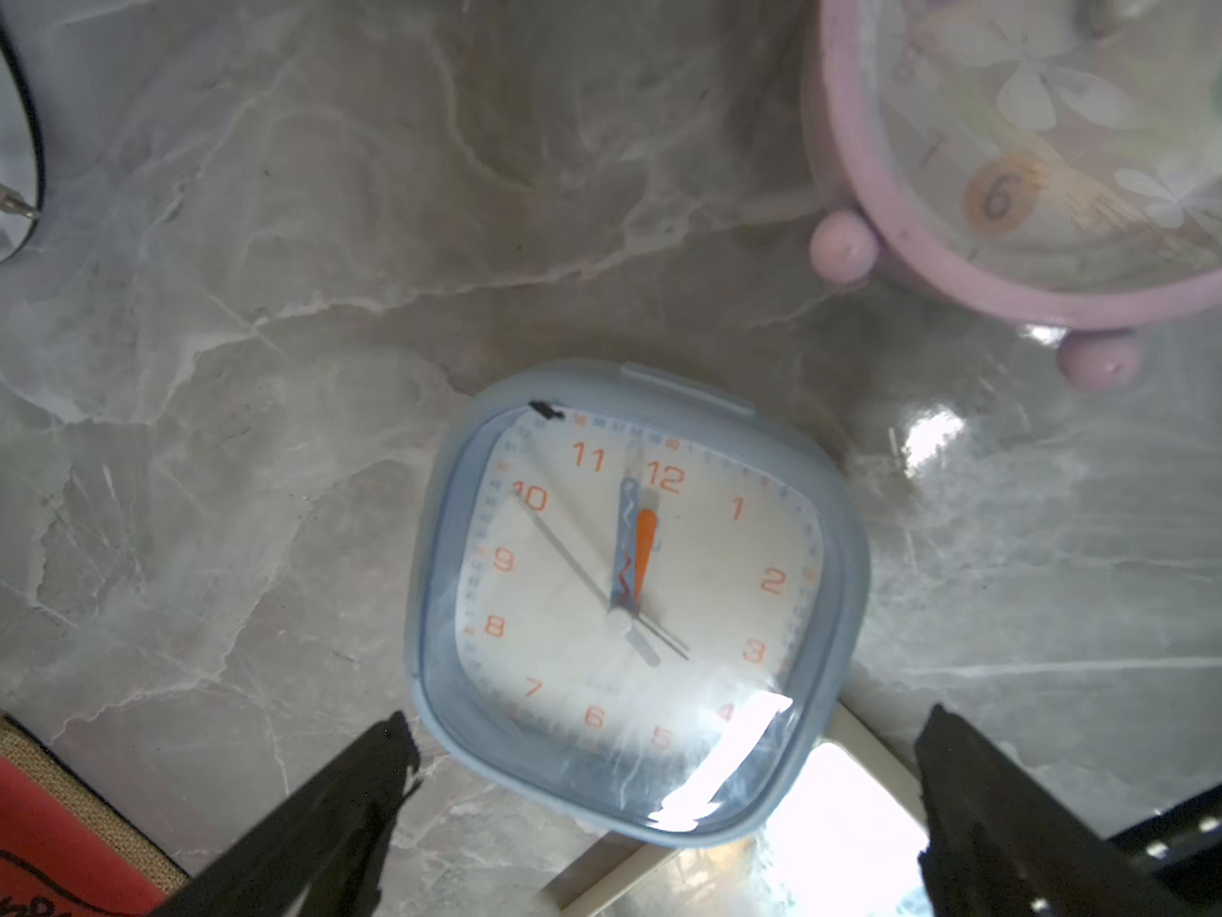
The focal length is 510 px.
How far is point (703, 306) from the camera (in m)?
0.12
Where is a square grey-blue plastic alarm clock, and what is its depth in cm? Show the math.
Pixel: (639, 590)
Endpoints: (421, 525), (845, 672)
Span in pixels = √((845 − 421)² + (672 − 525)²) = 449 px
Actual span ≈ 9.3 cm
Depth = focal length × actual span ÷ span in pixels = 510 × 9.3 ÷ 449 = 10.6 cm
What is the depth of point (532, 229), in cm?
12.4
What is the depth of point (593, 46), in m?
0.11
